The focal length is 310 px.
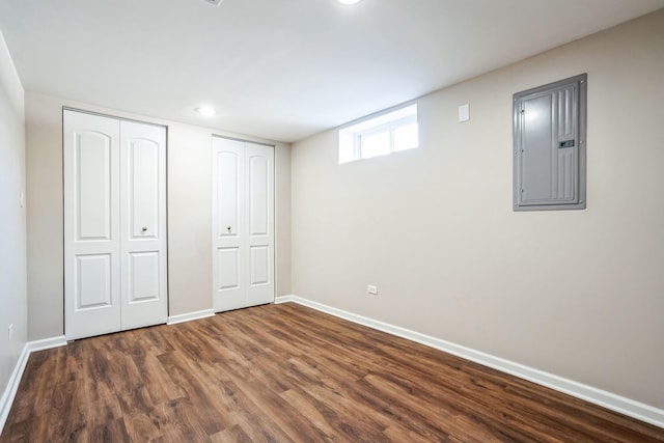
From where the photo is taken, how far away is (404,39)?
2092mm

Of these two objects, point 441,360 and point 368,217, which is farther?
point 368,217

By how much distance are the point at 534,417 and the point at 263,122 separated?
3.72 meters

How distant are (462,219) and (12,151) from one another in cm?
362

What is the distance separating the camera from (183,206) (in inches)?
151

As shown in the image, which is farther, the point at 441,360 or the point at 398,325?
the point at 398,325

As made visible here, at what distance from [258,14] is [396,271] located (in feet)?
8.32

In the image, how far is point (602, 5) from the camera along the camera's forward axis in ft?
5.80

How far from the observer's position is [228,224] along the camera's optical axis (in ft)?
13.9

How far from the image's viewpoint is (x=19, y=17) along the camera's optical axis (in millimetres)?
1818

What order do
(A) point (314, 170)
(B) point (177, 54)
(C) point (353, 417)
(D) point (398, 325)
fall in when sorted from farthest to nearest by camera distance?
(A) point (314, 170) → (D) point (398, 325) → (B) point (177, 54) → (C) point (353, 417)

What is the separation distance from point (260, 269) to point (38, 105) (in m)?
2.97

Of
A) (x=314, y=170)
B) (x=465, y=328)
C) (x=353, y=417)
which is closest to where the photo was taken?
(x=353, y=417)

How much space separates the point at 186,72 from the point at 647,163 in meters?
3.27

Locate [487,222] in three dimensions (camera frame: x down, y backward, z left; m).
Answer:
(0.01, -2.57, -1.29)

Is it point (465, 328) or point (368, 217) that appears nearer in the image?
point (465, 328)

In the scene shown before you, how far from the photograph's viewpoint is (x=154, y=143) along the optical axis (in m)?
3.64

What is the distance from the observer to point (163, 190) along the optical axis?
3689mm

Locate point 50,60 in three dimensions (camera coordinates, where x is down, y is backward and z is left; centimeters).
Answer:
(-120, -232, 210)

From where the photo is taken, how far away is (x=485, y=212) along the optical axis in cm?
259

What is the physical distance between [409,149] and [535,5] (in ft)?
4.97

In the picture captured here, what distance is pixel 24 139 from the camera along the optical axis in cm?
284

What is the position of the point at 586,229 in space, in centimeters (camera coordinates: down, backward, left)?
(6, -207, -170)
